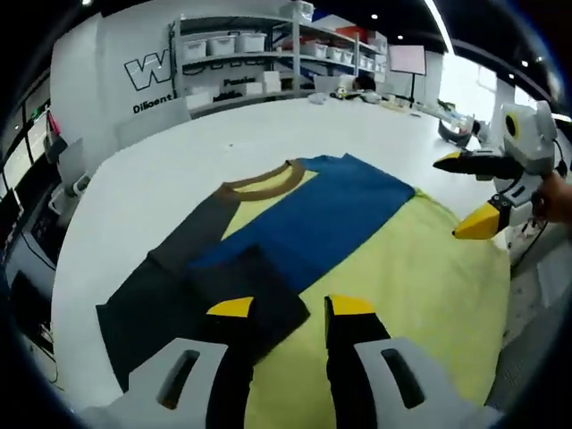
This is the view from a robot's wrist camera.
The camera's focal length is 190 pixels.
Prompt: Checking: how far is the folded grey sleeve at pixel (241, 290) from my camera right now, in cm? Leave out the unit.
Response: 14.7

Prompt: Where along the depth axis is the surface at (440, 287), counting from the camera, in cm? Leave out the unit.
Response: 13.8

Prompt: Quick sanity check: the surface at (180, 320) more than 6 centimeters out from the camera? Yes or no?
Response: Yes

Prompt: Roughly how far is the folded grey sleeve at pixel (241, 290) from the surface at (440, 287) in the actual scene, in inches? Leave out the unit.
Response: 7.6

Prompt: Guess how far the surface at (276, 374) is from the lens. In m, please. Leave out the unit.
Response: 0.096

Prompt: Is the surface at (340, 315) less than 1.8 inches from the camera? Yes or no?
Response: No

